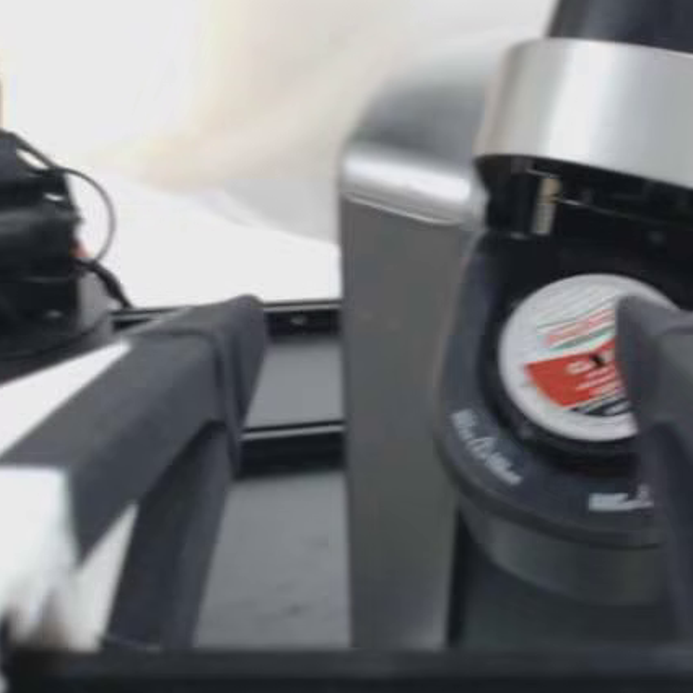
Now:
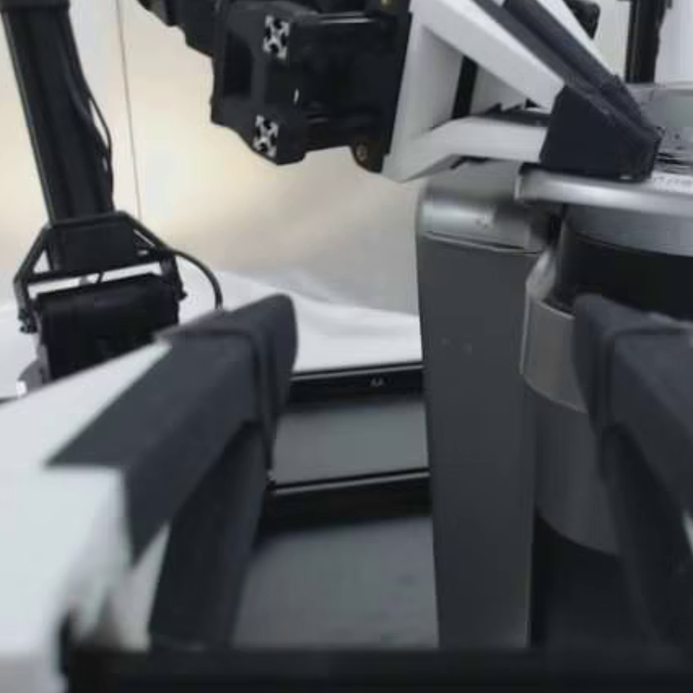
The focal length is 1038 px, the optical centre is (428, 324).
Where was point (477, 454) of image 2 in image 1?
[395, 440]
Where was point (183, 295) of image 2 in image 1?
[78, 221]
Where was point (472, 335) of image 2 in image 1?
[396, 312]
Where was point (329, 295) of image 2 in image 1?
[247, 218]
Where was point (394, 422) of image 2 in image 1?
[310, 364]
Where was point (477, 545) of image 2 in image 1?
[391, 534]
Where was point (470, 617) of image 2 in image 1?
[380, 606]
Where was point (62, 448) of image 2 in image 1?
on the gripper
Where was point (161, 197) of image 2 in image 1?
[66, 101]
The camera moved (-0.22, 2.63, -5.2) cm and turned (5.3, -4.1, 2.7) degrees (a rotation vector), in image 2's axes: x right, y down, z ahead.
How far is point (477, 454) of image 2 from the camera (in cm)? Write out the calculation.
Match in image 1: (395, 440)
Lens distortion: small
Without the rotation = (395, 440) rotated by (-5.3, 4.1, -2.7) degrees = (477, 538)
Parallax in y = 538 - 454 = 84 px
Pixels from centre = 538 - 324 = 214 px
Depth = (focal length × move down - pixels from centre × move ahead) / parallax = (1038 × 2.63 - 214 × (-5.2)) / 84 = (2729.94 - (-1112.8)) / 84 = 3842.74 / 84 = 45.7 cm
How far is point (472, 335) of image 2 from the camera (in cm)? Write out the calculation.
Match in image 1: (396, 312)
Lens distortion: small
Without the rotation = (396, 312) rotated by (-5.3, 4.1, -2.7) degrees = (472, 408)
Parallax in y = 408 - 335 = 73 px
Pixels from centre = 408 - 324 = 84 px
Depth = (focal length × move down - pixels from centre × move ahead) / parallax = (1038 × 2.63 - 84 × (-5.2)) / 73 = (2729.94 - (-436.8)) / 73 = 3166.74 / 73 = 43.4 cm
